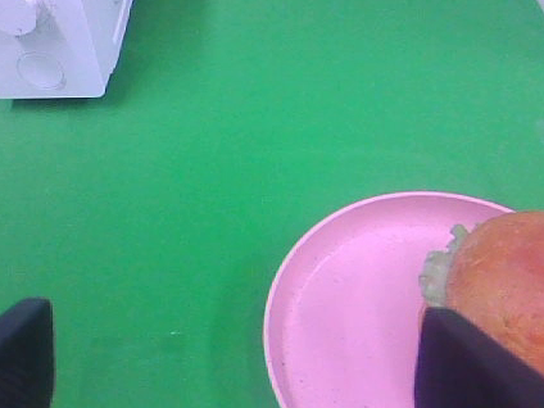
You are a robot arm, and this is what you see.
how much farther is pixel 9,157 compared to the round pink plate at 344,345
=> about 0.103 m
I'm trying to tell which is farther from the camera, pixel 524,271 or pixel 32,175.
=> pixel 32,175
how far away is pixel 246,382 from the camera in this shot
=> about 0.337 m
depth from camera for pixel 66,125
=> about 0.465 m
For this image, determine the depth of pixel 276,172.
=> about 0.434 m
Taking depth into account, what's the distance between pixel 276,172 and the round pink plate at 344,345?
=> about 0.139 m
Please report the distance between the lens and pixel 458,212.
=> about 0.376 m
